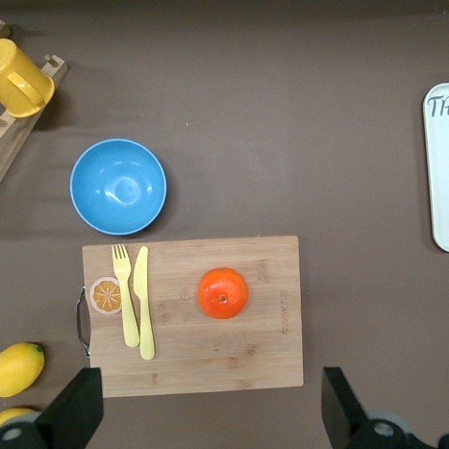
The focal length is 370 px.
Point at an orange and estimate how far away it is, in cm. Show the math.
Pixel: (224, 288)
Endpoints: (223, 267), (223, 318)
Apparent size = 318 - 267 = 51 px
True size ~ 7.3 cm
Distance from the camera = focal length * true size / apparent size = 370 * 7.3 / 51 = 53.0 cm
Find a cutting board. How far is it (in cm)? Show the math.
Pixel: (247, 351)
Endpoints: (90, 320), (299, 312)
Apparent size = sqrt((299 - 90)**2 + (320 - 312)**2) = 209 px
True size ~ 32.3 cm
Distance from the camera = focal length * true size / apparent size = 370 * 32.3 / 209 = 57.2 cm
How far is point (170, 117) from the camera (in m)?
0.575
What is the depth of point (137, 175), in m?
0.563
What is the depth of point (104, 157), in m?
0.546
